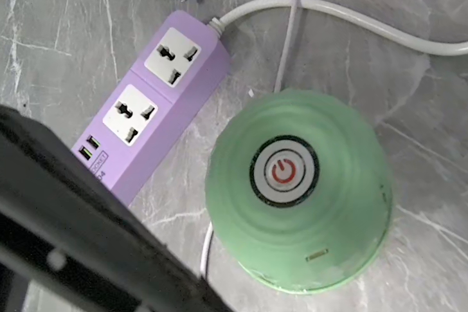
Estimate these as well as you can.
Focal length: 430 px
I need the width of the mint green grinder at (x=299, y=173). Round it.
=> I'd put it at 8 centimetres.
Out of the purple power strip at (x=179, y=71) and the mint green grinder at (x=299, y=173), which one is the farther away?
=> That's the purple power strip.
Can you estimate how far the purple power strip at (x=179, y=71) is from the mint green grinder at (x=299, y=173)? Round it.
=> Around 16 centimetres.
